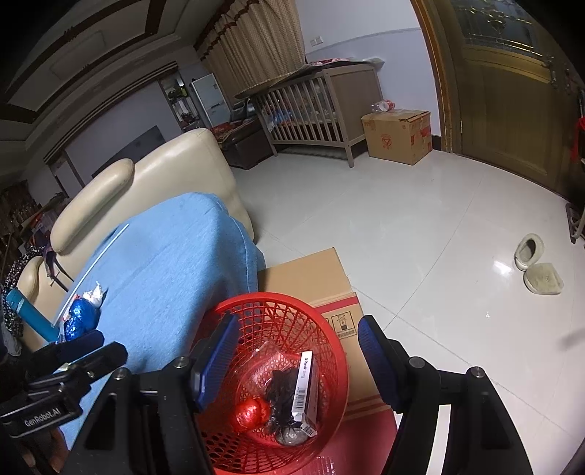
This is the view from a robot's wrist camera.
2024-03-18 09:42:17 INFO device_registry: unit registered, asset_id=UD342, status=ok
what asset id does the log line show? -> UD342
Tell me how far it is between the cardboard box @ (311, 274) and pixel (159, 93). Answer in metres. -> 5.07 metres
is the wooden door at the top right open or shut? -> shut
Give me the range from the camera to the cardboard box @ (311, 274). Answer in metres. -> 0.47 metres
Find the distance between pixel (403, 155) and the camera. Answer in metres. -> 1.49 metres
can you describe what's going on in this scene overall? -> it's a bedroom with a pale tiled floor and a bed covered in a blue sheet on the left. a red plastic basket with a few items in it sits in front, next to a flattened piece of cardboard, with black gripper fingers reaching in from both sides. at the back there's a wooden crib, a cardboard box and a curtain, and a pair of slippers lies on the floor to the right.
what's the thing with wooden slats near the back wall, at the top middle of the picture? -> a wooden crib
